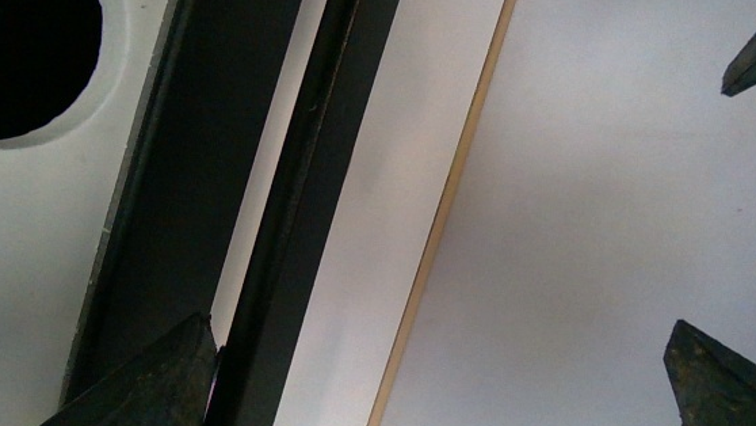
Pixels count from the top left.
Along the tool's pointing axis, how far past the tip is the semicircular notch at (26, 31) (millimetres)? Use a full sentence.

Projected onto the approach axis, the distance from the fingertips to the semicircular notch at (26, 31) comes to 8mm.

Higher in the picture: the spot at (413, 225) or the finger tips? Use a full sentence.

The spot at (413, 225) is higher in the picture.

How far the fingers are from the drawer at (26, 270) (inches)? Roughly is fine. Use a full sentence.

From the fingertips, the distance to the drawer at (26, 270) comes to 3in.

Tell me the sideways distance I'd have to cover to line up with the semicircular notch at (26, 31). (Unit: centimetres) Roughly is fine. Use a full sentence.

Measured left/right from the fingertips, the semicircular notch at (26, 31) sits 6cm left.

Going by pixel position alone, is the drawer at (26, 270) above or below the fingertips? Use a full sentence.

The drawer at (26, 270) appears above the fingertips in the photo.

